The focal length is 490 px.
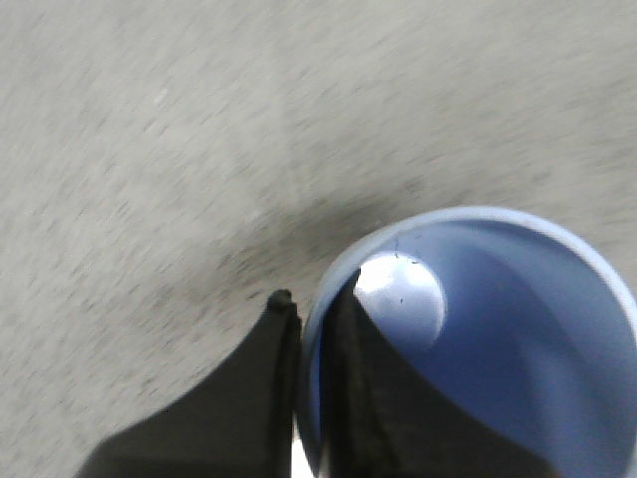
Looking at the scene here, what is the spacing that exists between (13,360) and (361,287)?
0.641 feet

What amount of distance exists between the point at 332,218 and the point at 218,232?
0.063 m

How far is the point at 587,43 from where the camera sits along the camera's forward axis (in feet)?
0.882

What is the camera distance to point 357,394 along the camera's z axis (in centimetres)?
8.0

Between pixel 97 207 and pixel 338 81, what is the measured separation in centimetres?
15.3

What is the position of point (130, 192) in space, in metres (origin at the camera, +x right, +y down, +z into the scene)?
(-0.105, -0.014, 0.273)

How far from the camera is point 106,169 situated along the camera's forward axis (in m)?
0.277

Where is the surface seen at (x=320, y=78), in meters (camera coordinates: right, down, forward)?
(0.001, -0.079, 0.277)

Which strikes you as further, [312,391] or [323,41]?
[323,41]

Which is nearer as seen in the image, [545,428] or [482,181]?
[545,428]

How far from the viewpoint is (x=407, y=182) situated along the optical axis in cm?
26.3

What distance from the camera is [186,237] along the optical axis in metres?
0.266

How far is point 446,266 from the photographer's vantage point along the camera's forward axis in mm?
182

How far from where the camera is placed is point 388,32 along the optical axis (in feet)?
0.916

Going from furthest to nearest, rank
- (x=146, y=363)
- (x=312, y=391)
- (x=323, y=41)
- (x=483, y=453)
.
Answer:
1. (x=323, y=41)
2. (x=146, y=363)
3. (x=312, y=391)
4. (x=483, y=453)

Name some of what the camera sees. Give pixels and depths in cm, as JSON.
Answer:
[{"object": "blue cup", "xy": [518, 330], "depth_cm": 15.6}]

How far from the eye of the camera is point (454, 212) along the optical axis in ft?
0.415

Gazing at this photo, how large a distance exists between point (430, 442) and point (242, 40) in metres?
0.265
